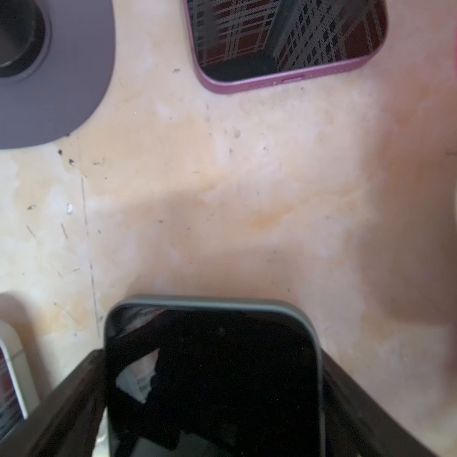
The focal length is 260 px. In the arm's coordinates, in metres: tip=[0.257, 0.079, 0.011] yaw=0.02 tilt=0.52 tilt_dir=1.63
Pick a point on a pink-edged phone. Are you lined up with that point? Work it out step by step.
Pink-edged phone: pixel (259, 43)
Spot straight below the gripper: (204, 365)
Error right in the picture: about 0.020 m
Error up in the picture: about 0.116 m
Picture right, in the arm's axes = (cos(yaw), sin(yaw)) = (cos(0.02), sin(0.02)) = (1.000, 0.020)
Picture up, in the arm's axes = (-sin(yaw), cos(yaw)) = (-0.020, 1.000)
Move = error right * picture right + error up * picture up = 0.020 * (1.000, 0.020) + 0.116 * (-0.020, 1.000) = (0.018, 0.116) m
New position = tip + move = (0.257, 0.079) + (0.018, 0.116) = (0.275, 0.195) m
Length of the move = sqrt(0.018^2 + 0.116^2) = 0.117 m
Lined up (within 0.02 m)? 0.117 >= 0.02, so no
